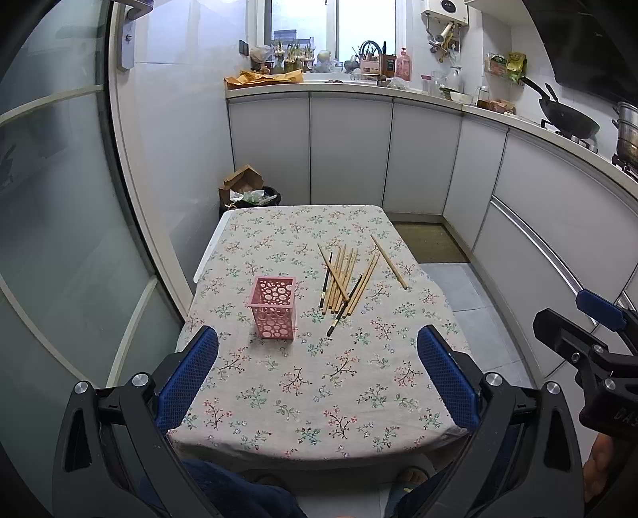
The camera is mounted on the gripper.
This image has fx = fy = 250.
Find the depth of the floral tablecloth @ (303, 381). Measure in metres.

0.390 metres

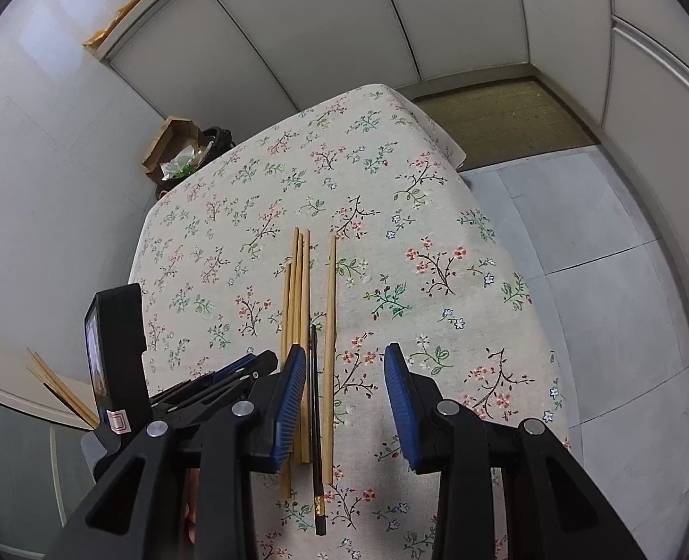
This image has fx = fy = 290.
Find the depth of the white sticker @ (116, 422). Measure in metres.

0.099 metres

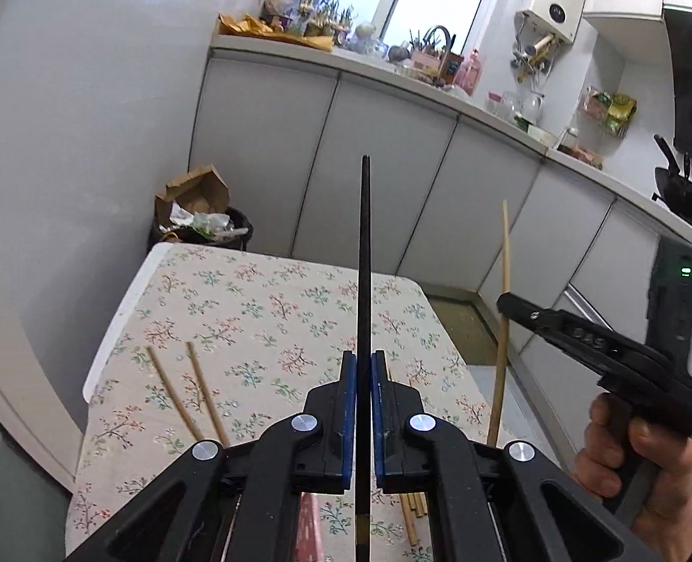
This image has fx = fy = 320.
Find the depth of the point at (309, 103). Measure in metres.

0.832 metres

